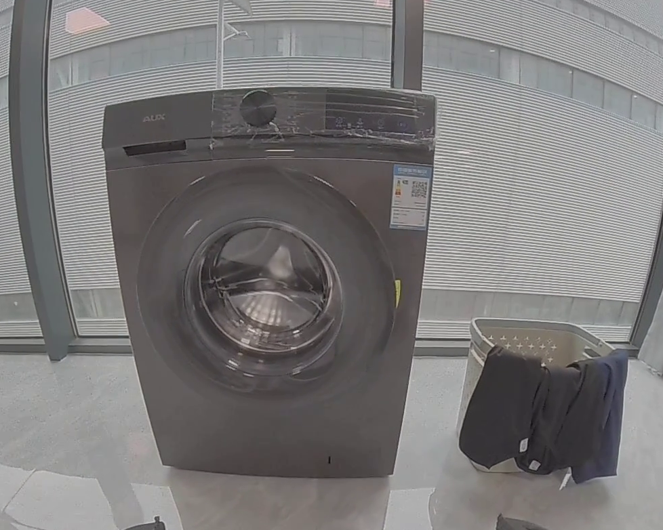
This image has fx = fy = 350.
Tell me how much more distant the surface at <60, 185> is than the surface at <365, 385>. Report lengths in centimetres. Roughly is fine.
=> 61 cm
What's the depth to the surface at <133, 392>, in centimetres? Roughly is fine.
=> 110 cm
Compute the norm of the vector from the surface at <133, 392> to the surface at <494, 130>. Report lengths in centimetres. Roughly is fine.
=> 171 cm
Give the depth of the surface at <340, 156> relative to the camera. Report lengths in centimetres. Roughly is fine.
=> 60 cm
